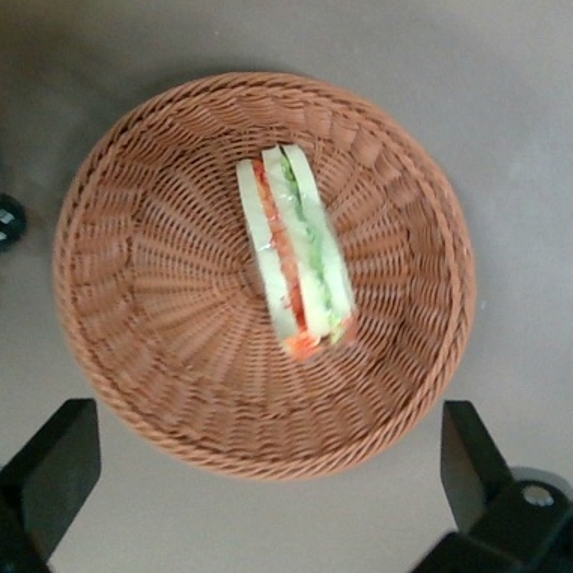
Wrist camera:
how far left or right do the fingers have to go to be in line with the basket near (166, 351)
My estimate is 108 mm to the left.
my fingertips and the sandwich: how far apart?
Close to 194 mm.
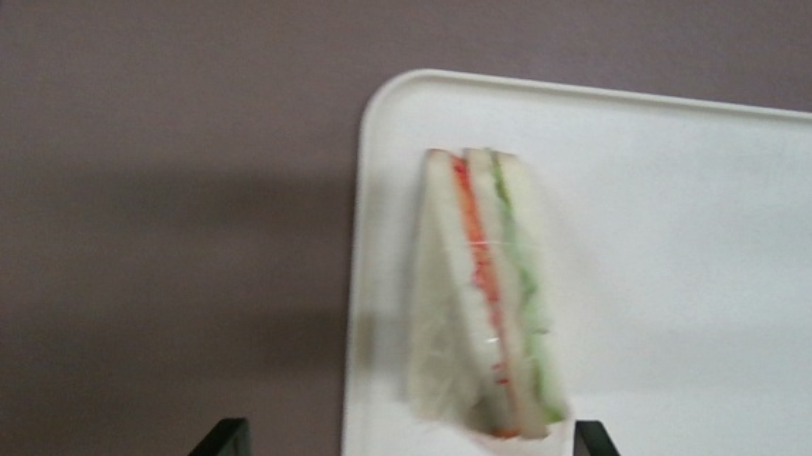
how far left or right do the fingers have to go to be in line with the sandwich near (489, 302)
My estimate is 30 mm to the right.
my fingertips and the tray near (709, 329): how far apart?
Close to 236 mm.
